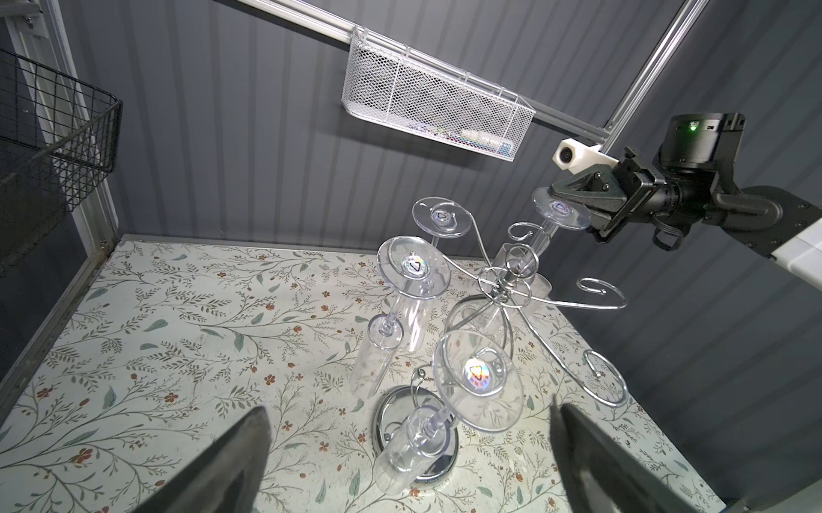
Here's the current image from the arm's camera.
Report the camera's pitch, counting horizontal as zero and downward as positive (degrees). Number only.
34

